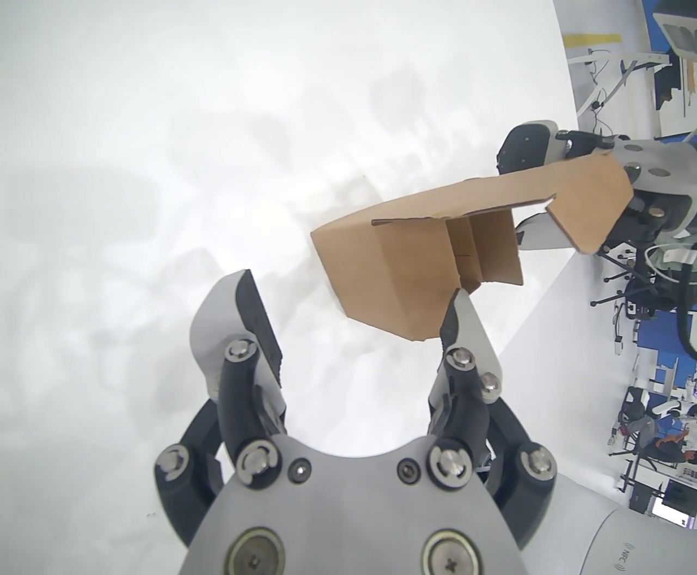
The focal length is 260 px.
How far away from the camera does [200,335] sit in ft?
0.278

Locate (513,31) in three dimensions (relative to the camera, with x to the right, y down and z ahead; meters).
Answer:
(0.225, -0.363, 0.334)

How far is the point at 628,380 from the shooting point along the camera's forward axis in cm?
431.3

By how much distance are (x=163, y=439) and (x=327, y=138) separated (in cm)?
24.1

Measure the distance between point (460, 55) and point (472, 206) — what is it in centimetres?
29.7

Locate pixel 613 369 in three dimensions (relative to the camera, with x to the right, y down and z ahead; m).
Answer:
(3.891, 1.230, 3.638)

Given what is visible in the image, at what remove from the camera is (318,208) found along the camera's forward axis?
0.668ft

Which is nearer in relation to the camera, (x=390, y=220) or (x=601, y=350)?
(x=390, y=220)

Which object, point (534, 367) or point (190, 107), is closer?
point (190, 107)

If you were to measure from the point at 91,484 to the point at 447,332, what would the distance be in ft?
0.722

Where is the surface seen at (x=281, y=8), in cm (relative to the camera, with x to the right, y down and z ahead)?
(-5.2, -20.0, 17.2)

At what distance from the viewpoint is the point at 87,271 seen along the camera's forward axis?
13.2 centimetres

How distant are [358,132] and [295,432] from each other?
0.257m

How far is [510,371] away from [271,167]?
225.1 centimetres

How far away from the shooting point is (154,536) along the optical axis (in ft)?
0.519

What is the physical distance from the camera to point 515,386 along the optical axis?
1.994 m

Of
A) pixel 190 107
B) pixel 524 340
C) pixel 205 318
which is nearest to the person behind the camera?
pixel 205 318

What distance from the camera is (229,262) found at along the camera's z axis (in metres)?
0.172

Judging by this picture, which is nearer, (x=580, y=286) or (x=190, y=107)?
(x=190, y=107)

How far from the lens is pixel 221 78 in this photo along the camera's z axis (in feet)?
0.518

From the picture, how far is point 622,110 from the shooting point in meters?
2.588

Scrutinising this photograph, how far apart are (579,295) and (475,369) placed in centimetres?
333.2

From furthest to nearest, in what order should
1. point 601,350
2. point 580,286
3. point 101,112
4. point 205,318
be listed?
1. point 601,350
2. point 580,286
3. point 101,112
4. point 205,318
